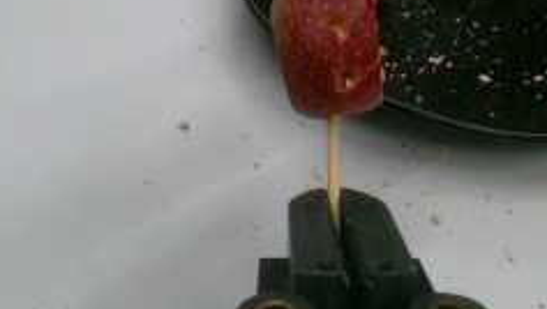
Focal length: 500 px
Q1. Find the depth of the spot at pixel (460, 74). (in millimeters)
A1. It's about 210 millimeters away.

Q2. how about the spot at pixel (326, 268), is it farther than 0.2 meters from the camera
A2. No.

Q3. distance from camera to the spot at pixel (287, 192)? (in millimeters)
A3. The depth is 172 millimeters.

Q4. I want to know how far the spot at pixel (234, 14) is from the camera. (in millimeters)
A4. 242 millimeters from the camera.

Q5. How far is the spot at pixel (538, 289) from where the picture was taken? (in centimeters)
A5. Close to 15.4 centimeters.

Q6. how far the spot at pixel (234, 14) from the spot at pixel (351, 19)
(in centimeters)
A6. 16.6 centimeters

